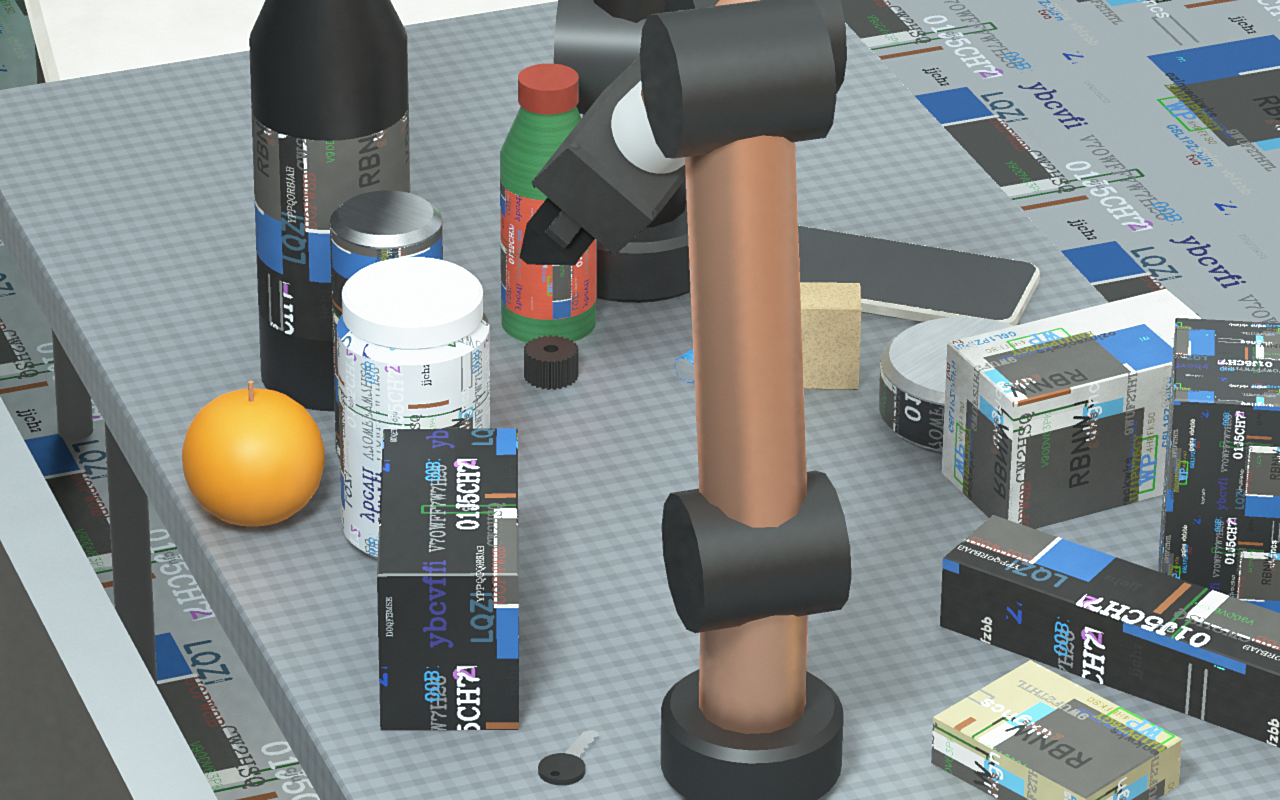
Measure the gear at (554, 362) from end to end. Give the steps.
Actual size ~ 2.6 cm
Edge pixels: (524, 362), (577, 362)
Size in the image = 577 - 524 = 53 px
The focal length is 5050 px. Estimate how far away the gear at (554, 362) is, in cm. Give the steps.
Distance from the camera = focal length * actual size / size in the image = 5050 * 2.6 / 53 = 247.7 cm
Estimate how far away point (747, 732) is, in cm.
218.3
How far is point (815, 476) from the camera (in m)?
2.160
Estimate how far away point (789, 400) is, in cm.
212.2
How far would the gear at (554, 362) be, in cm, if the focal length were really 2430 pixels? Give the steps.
Distance from the camera = focal length * actual size / size in the image = 2430 * 2.6 / 53 = 119.2 cm
